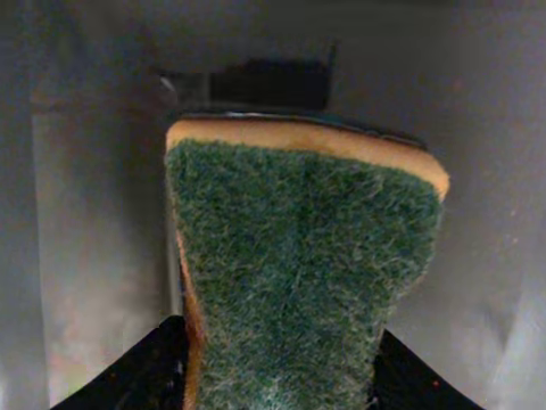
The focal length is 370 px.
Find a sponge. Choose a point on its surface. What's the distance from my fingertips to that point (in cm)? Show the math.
Where the fingertips would meet: at (269, 336), depth ≈ 9.5 cm
Sponge: at (307, 199), depth ≈ 7.2 cm
Ahead = object depth - fingertip depth = 7.2 - 9.5 = -2.3 cm
Right of the fingertips ≈ 0.8 cm
Down from the fingertips ≈ -3.5 cm
Distance = √(ahead² + right² + down²) = √((-2.3)² + 0.8² + (-3.5)²) = 4.3 cm
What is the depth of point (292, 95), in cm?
8.7
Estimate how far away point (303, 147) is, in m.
0.070
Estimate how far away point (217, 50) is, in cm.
8.5
